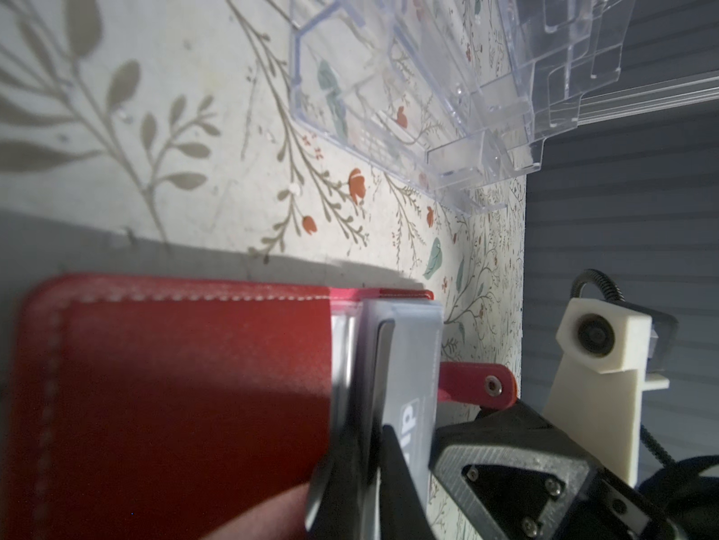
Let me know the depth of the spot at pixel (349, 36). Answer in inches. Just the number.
4.2
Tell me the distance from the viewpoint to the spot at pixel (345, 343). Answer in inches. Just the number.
3.4
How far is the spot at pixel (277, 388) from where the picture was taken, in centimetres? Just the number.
6.7
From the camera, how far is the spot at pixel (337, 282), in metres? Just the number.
0.105
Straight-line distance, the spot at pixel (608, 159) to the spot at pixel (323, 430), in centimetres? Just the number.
80.9
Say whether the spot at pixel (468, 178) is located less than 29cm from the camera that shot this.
yes
